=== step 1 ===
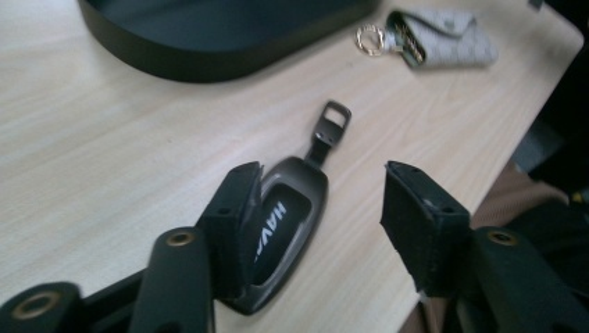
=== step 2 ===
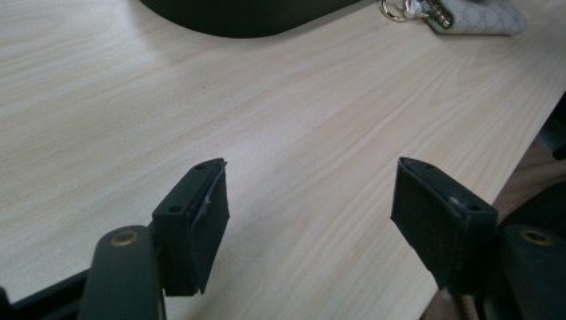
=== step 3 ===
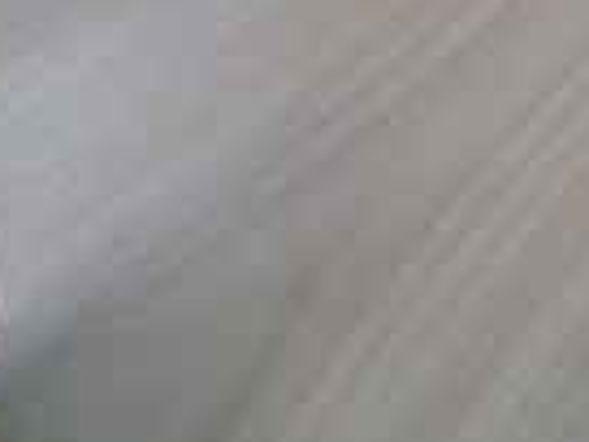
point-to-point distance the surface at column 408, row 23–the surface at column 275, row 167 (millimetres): 41
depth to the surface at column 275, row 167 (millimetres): 153
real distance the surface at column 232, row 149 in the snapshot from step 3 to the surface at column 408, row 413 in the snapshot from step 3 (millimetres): 49
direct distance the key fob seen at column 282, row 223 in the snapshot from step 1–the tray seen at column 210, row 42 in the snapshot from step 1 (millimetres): 149
